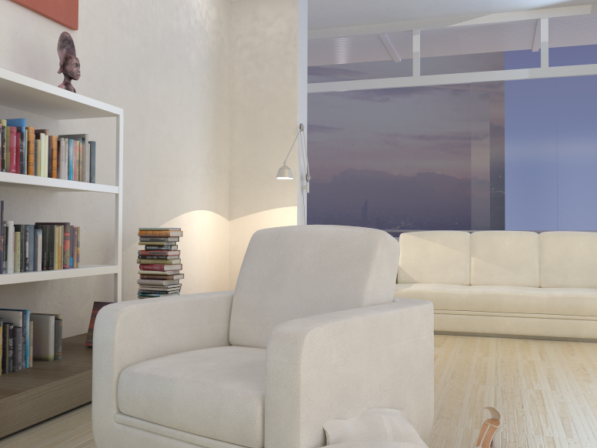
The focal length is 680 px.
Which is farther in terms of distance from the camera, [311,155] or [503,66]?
[503,66]

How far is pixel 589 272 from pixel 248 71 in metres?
3.63

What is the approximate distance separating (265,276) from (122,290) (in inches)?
97.2

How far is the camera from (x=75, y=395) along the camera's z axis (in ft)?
10.3

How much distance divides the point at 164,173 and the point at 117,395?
11.0 ft

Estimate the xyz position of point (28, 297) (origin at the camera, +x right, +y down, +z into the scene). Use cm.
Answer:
(-156, 42, 386)

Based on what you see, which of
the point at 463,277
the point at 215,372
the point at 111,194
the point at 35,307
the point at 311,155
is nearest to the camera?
the point at 215,372

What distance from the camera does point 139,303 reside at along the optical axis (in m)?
2.41

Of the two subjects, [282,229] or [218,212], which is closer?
[282,229]

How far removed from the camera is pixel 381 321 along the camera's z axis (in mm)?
2194

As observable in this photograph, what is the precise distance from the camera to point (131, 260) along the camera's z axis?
4988 mm

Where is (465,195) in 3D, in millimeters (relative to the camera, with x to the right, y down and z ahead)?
(3674, -638, 15214)

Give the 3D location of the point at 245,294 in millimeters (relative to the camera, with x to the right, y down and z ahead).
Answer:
(-211, 280, 2715)

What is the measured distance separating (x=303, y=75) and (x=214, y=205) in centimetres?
161

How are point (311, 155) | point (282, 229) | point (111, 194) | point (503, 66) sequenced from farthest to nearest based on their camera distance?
point (503, 66) > point (311, 155) > point (111, 194) > point (282, 229)

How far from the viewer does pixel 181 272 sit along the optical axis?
5.78 metres

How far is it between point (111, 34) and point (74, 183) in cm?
163

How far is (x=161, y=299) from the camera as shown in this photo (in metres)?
2.51

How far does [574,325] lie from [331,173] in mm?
8813

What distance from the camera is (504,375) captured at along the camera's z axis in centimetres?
409

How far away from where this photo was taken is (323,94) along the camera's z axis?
13.8 metres

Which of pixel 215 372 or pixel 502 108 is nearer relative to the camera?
pixel 215 372

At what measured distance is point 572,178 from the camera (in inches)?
330
